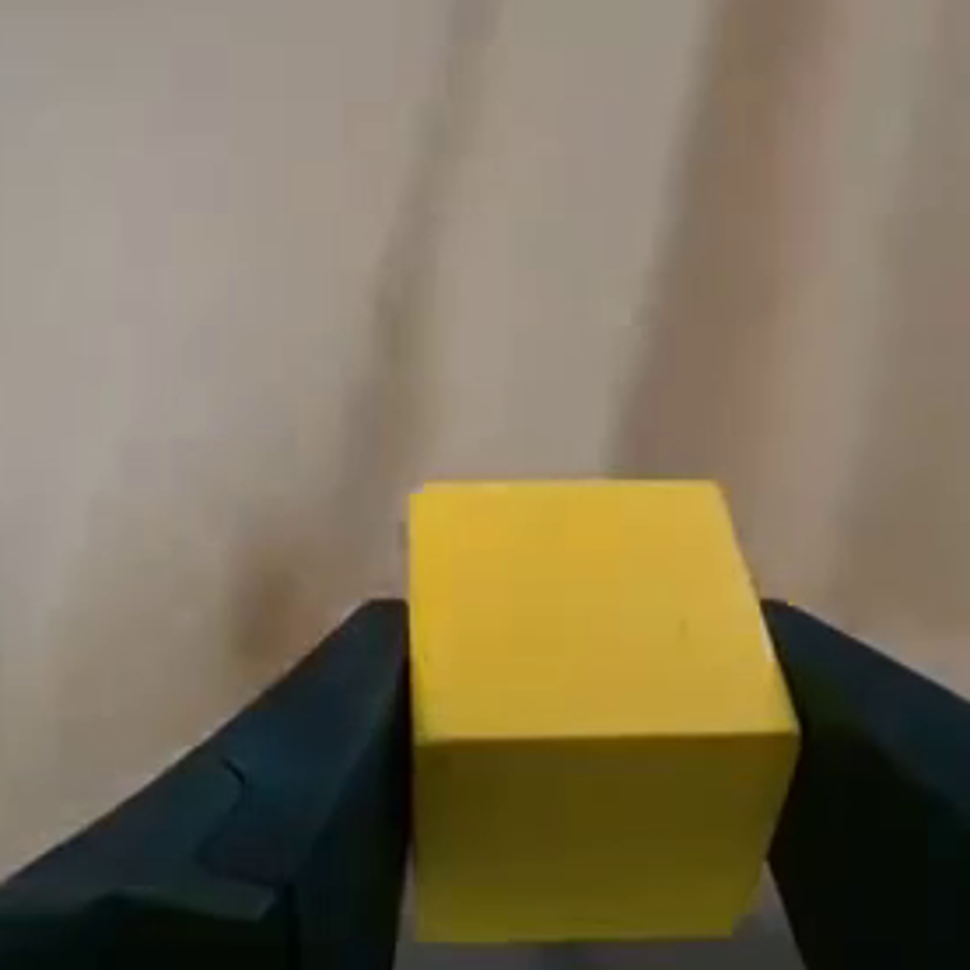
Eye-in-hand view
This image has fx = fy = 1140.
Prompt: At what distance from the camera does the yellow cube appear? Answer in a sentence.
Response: The estimated depth of the yellow cube from the camera is 8.7 cm.

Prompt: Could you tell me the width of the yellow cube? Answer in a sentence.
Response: Side to side, the width of the yellow cube is about 2.9 cm.

